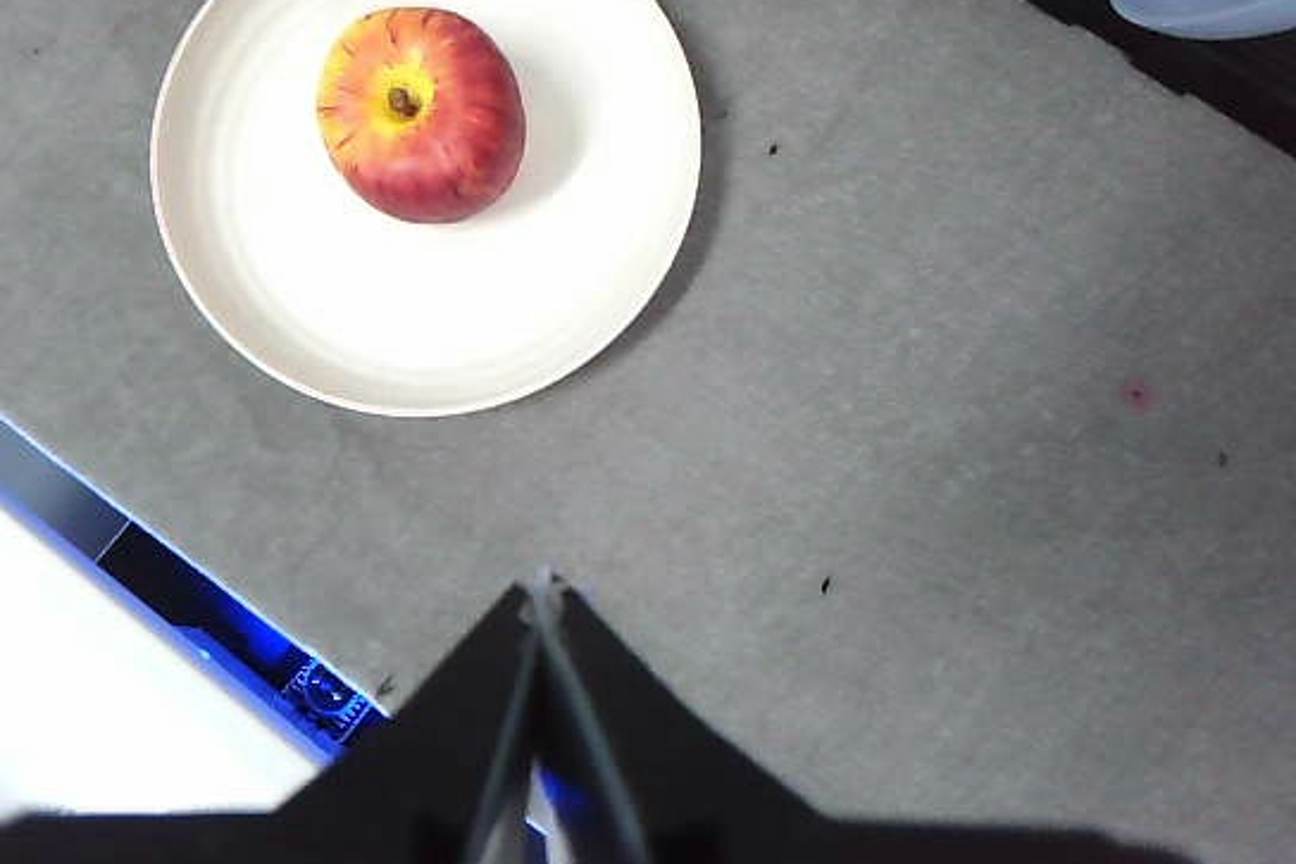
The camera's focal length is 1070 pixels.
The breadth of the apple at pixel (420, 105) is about 69 mm.
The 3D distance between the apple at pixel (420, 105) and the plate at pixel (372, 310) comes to 80 mm.
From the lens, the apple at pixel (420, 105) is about 357 mm away.
